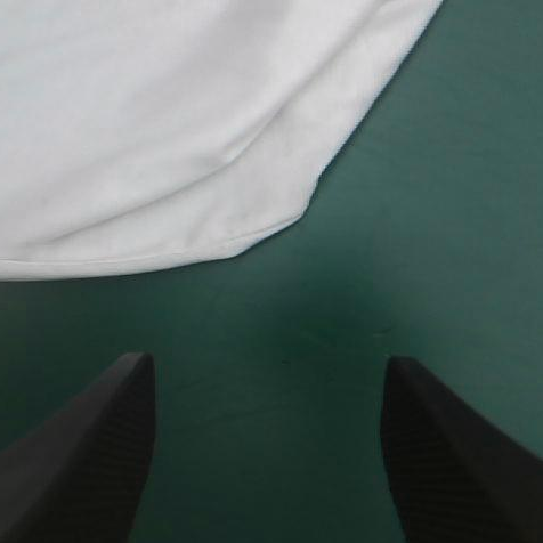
Do the fingers need to come up or go down in the wrist cam's view to aim at the white T-shirt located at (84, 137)?
A: down
B: up
B

Is the gripper to the left of the white T-shirt in the image?
A: Yes
B: No
B

How far to go forward till I'm level with the white T-shirt?
A: 8.2 cm
B: 4.4 cm
C: 15.4 cm
D: 28.9 cm
C

